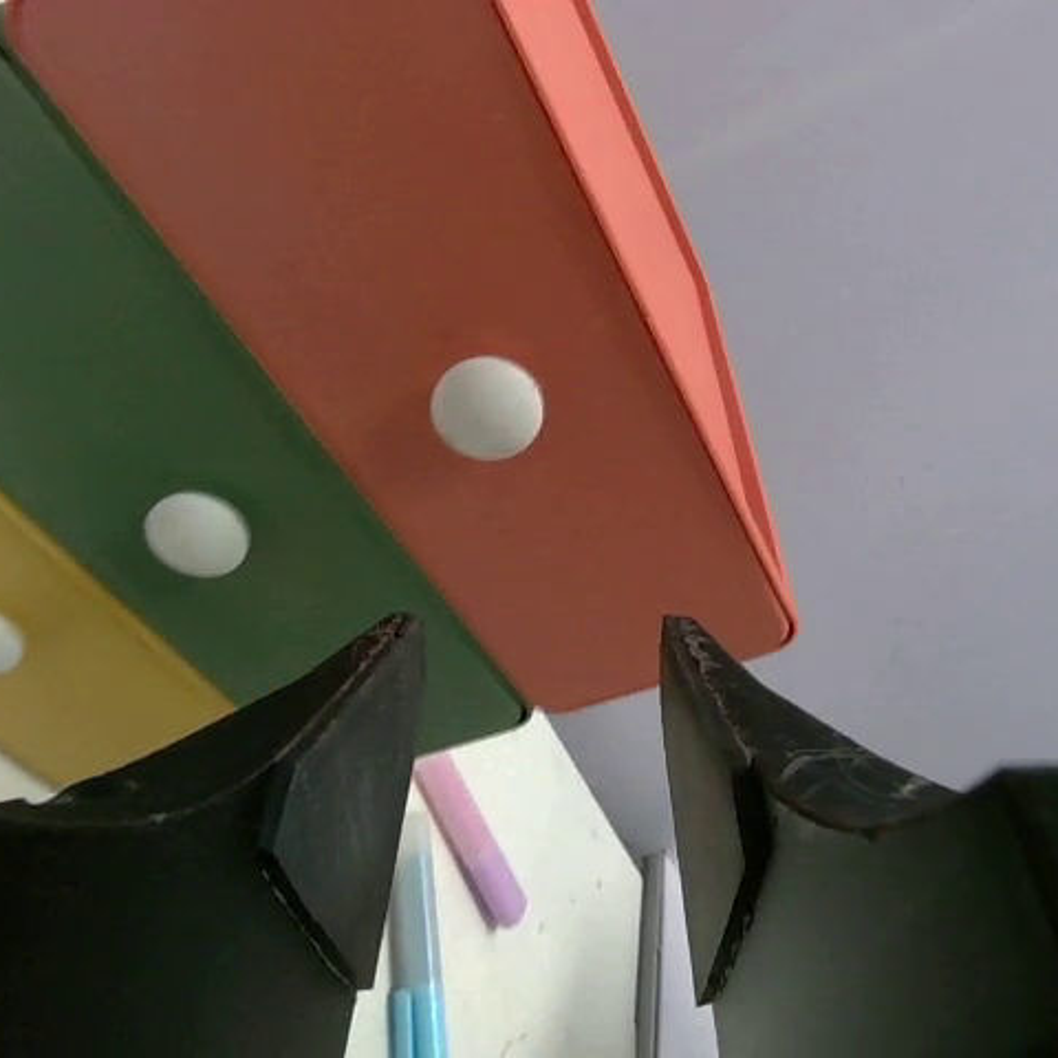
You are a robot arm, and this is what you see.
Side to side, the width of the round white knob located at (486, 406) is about 2 cm.
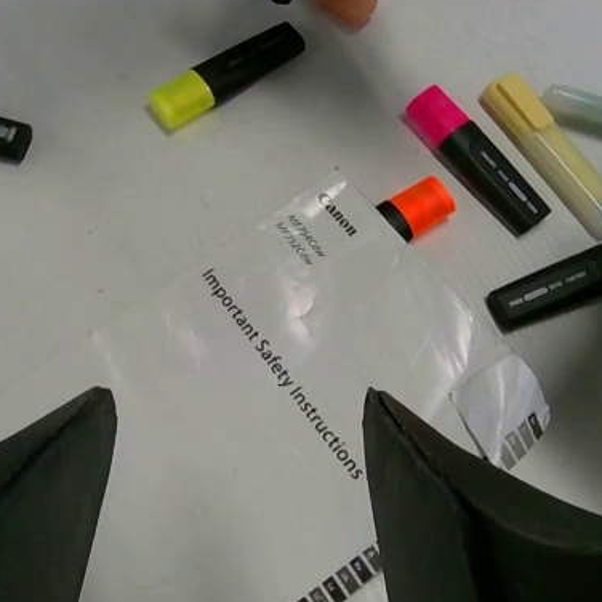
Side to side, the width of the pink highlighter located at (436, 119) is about 3 cm.
